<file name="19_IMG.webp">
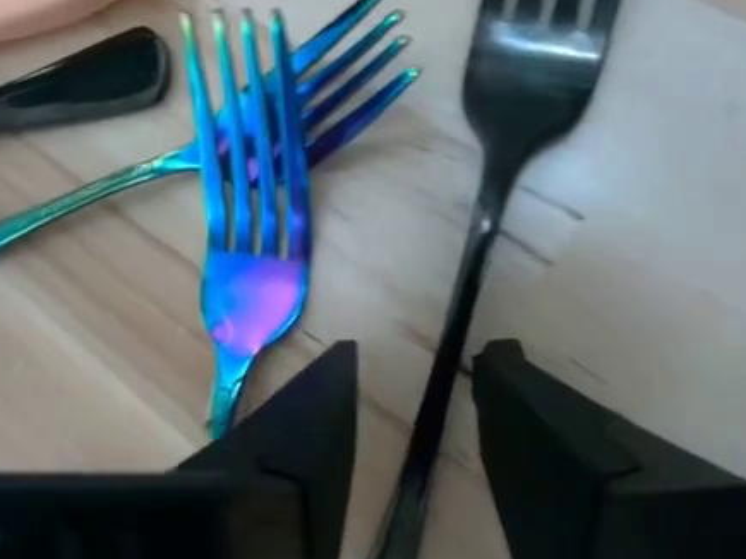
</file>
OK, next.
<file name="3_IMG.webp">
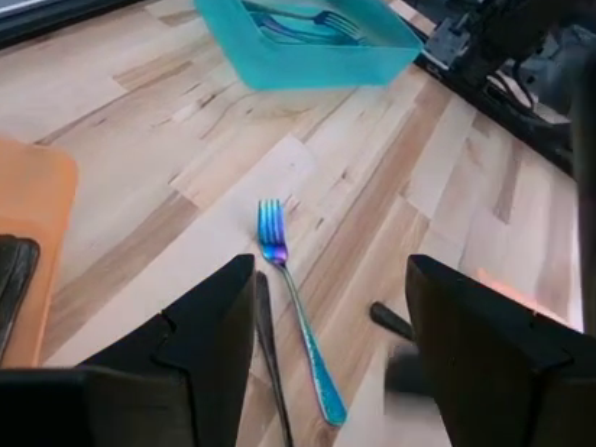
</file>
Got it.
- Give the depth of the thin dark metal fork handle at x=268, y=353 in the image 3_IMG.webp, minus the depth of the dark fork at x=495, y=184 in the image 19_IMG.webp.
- 23.3 centimetres
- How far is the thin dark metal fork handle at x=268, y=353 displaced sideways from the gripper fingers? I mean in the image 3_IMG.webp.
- left: 2.5 centimetres
